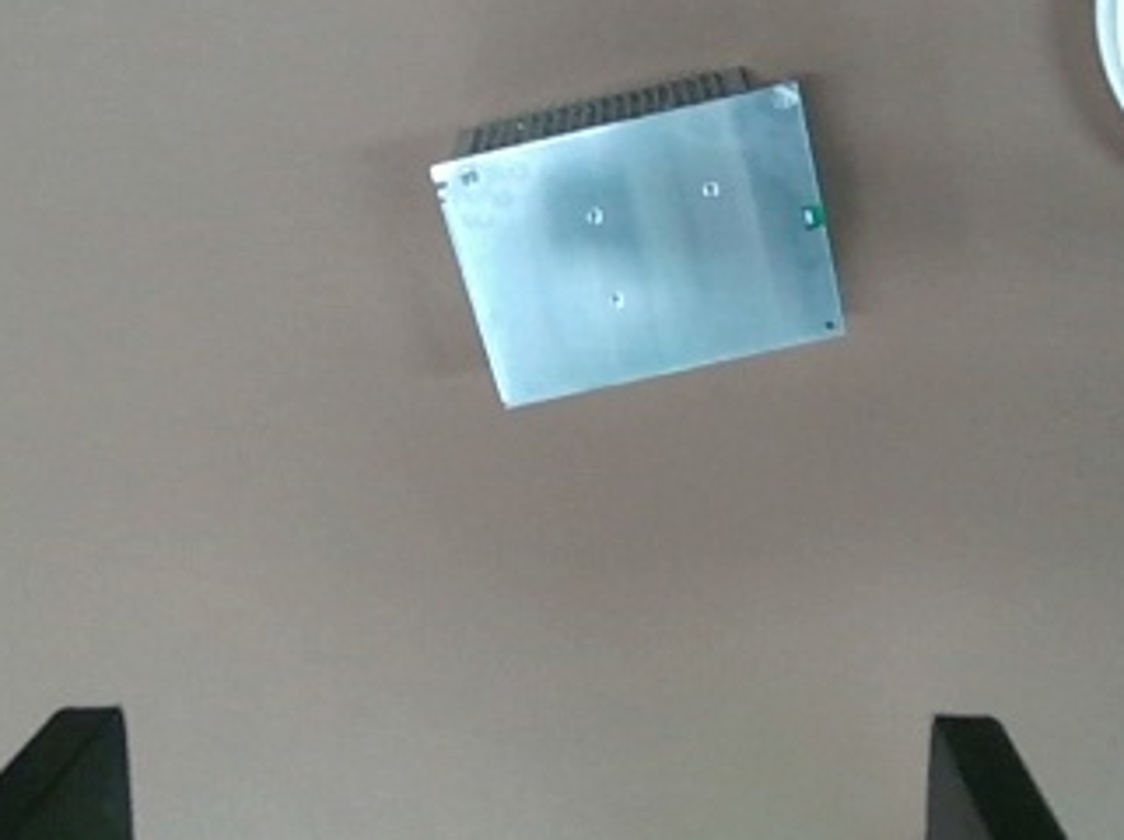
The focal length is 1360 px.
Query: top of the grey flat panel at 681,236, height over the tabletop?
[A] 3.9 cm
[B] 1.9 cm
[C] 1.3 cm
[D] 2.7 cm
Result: [A]
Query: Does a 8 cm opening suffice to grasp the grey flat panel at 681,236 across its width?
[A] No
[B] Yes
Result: [A]
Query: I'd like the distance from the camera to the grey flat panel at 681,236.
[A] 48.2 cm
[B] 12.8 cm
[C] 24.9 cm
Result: [A]
